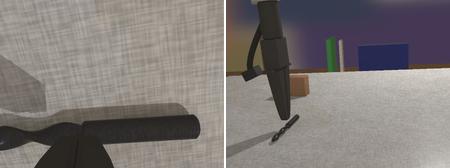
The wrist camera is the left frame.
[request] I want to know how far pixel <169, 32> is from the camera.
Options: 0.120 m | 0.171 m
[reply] 0.120 m
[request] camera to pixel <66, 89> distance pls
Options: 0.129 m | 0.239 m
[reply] 0.129 m
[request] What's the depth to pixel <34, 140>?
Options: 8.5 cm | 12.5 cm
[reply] 12.5 cm
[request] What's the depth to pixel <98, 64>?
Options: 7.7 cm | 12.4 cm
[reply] 12.4 cm
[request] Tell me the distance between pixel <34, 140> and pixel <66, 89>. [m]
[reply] 0.031 m
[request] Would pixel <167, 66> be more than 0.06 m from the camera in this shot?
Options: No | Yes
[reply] Yes
